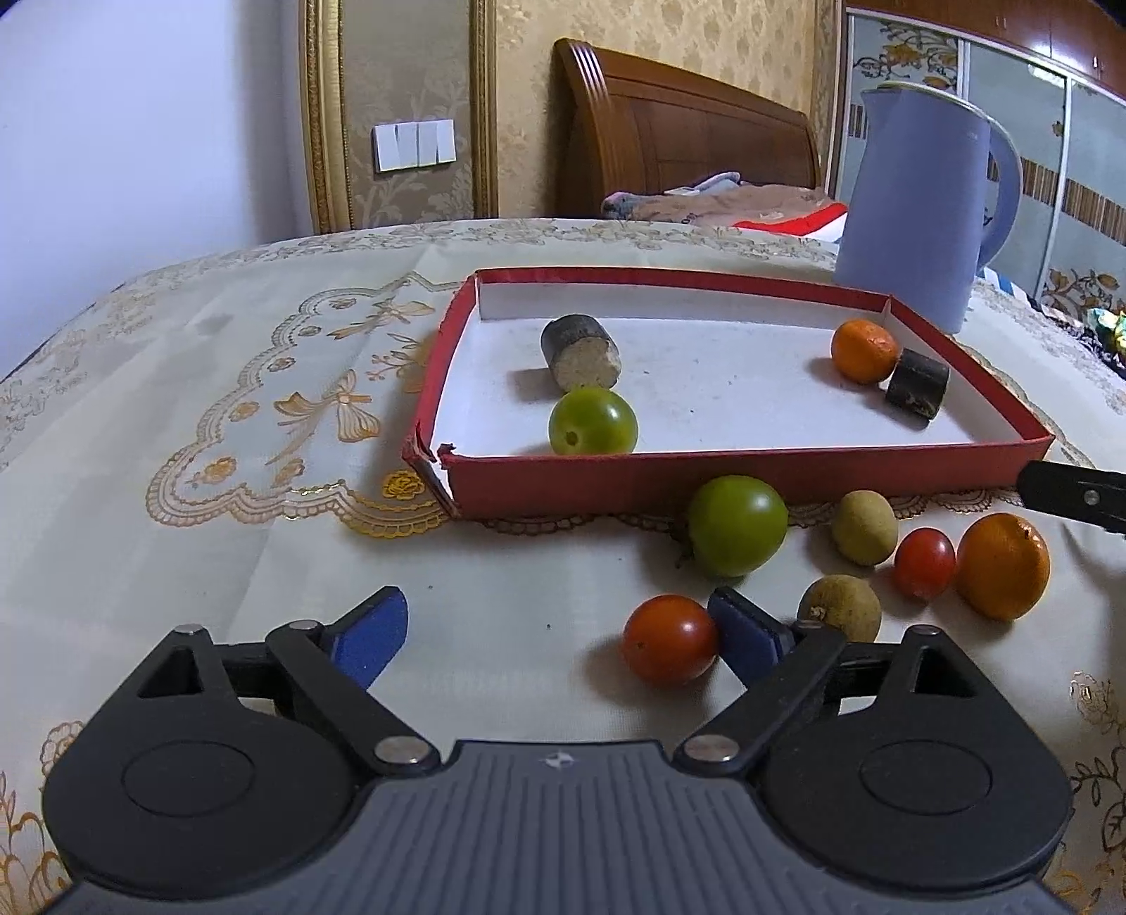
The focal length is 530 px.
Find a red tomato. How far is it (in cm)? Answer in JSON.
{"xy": [669, 639], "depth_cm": 13.0}
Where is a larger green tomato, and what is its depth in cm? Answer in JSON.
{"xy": [736, 525], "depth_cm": 15.7}
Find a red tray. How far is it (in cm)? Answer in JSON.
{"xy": [738, 460], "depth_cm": 17.1}
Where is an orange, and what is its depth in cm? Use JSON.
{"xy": [1003, 566], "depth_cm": 13.8}
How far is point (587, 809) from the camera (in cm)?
5.0
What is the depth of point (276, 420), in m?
0.240
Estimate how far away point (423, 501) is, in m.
0.196
